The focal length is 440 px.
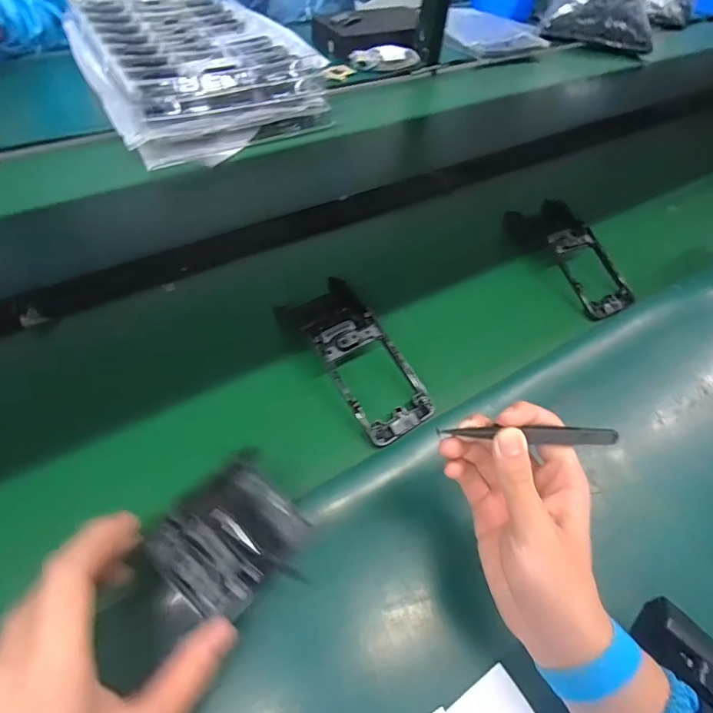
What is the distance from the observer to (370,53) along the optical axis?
0.87 meters

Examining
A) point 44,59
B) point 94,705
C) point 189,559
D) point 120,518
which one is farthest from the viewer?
point 44,59

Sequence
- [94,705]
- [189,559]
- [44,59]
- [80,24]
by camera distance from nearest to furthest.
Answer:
1. [94,705]
2. [189,559]
3. [80,24]
4. [44,59]

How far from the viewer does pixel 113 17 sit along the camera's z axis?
802mm

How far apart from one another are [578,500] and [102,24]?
101.0cm

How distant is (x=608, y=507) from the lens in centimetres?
37.8

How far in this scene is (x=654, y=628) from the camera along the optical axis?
278mm

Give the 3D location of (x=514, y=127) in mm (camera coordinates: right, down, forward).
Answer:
(390, -565, 1097)

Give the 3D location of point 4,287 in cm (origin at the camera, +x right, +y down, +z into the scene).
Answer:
(-65.9, -12.9, 83.2)

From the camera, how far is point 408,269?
66.3cm

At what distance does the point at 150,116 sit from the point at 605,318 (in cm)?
66.1

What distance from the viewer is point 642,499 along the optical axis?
37.7 centimetres

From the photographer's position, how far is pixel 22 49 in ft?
2.70

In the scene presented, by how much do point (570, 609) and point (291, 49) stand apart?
829 millimetres

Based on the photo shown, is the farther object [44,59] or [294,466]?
[44,59]

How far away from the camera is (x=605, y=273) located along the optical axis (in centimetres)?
54.8

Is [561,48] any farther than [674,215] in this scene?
Yes

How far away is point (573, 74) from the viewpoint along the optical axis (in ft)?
3.58

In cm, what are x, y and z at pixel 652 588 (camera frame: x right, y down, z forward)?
(22.9, 18.0, 34.3)

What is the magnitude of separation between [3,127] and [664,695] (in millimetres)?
1236

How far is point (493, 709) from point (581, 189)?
1265 mm

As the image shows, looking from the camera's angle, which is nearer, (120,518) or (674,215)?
(120,518)

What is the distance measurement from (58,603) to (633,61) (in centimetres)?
146.2
